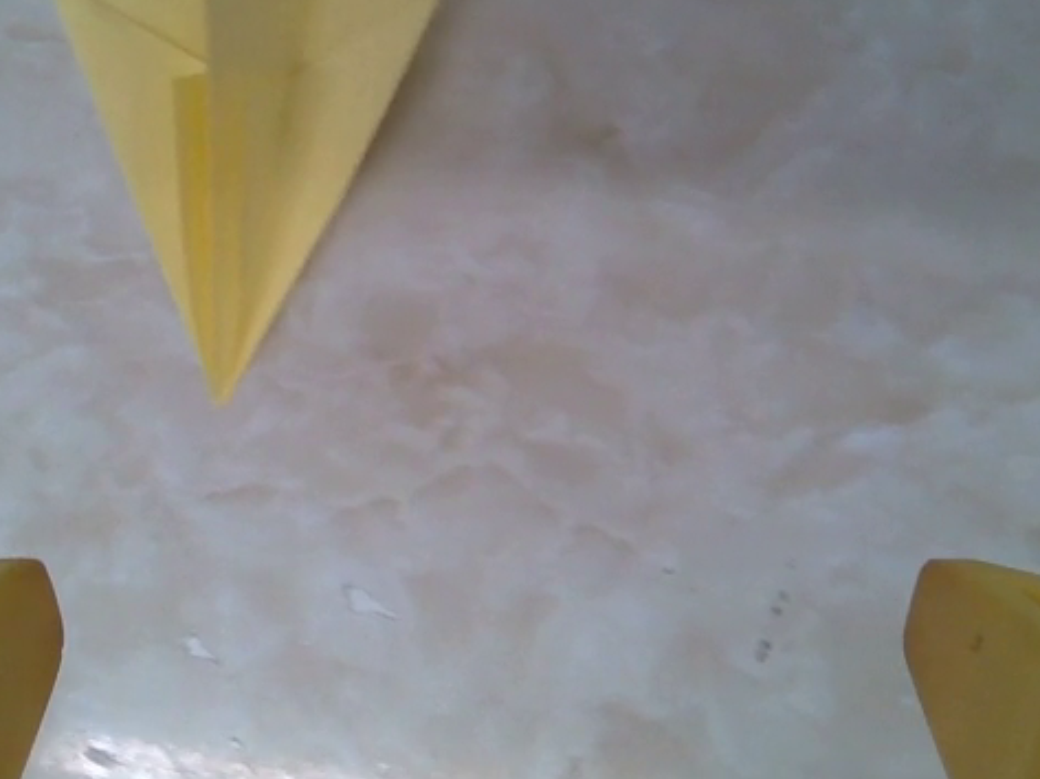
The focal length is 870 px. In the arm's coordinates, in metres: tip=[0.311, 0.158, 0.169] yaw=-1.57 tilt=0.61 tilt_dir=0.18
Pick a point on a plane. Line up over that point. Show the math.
Plane: at (249, 27)
Going straight down, the gripper lands at: (550, 478)
Gap right in the image ≈ -0.082 m
Gap up in the image ≈ 0.129 m
Image right, in the arm's axes = (cos(yaw), sin(yaw)) = (cos(-1.57), sin(-1.57)) = (0.001, -1.000)
Image up, in the arm's axes = (-sin(yaw), cos(yaw)) = (1.000, 0.001)
Move = gap right * image right + gap up * image up = -0.082 * (0.001, -1.000) + 0.129 * (1.000, 0.001) = (0.129, 0.082) m
New position = tip + move = (0.311, 0.158) + (0.129, 0.082) = (0.440, 0.240) m
Distance to move = sqrt(0.129^2 + 0.082^2) = 0.153 m
Lined up already (within 0.02 m)? 0.153 >= 0.02, so no
